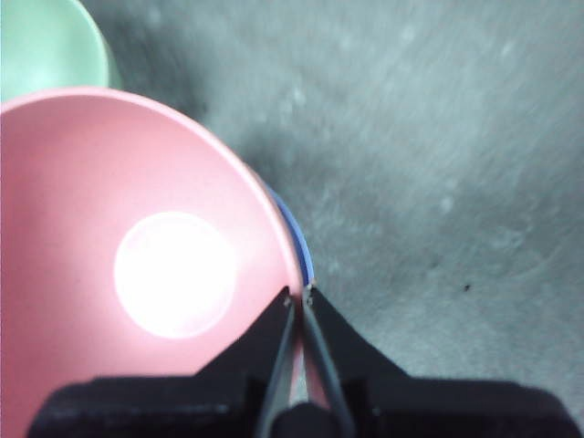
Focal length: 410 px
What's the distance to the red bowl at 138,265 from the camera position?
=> Maybe 7.6 in.
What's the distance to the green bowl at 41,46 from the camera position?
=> Maybe 11.1 in.
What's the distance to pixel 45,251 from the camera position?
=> Maybe 6.9 in.
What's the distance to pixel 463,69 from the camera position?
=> Maybe 11.4 in.
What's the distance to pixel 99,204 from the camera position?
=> Maybe 7.1 in.
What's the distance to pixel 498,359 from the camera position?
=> Maybe 10.1 in.
